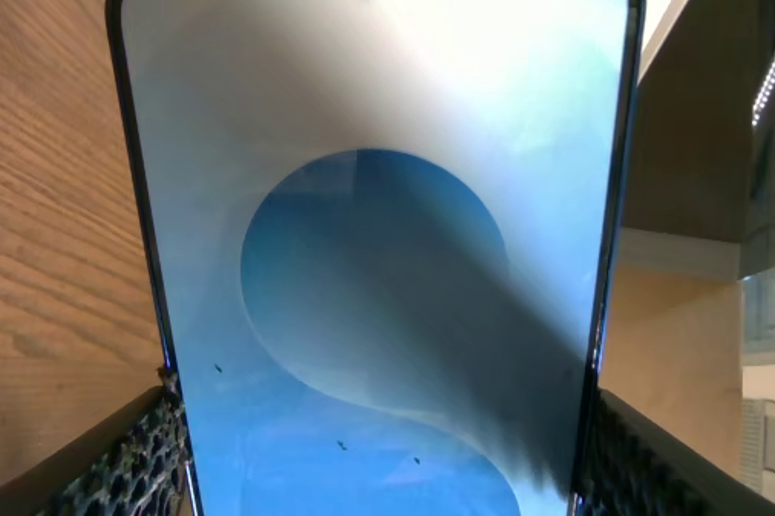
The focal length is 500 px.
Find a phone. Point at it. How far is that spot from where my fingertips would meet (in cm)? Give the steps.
Where the fingertips would meet: at (379, 417), depth ≈ 9.5 cm
Phone: at (376, 111), depth ≈ 7.3 cm
Ahead = object depth - fingertip depth = 7.3 - 9.5 = -2.2 cm
Right of the fingertips ≈ 0.0 cm
Down from the fingertips ≈ -5.3 cm
Straight-line distance = √(ahead² + right² + down²) = √((-2.2)² + 0.0² + (-5.3)²) = 5.7 cm
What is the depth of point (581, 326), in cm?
8.2
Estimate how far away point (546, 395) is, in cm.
8.6
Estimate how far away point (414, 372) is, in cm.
8.6
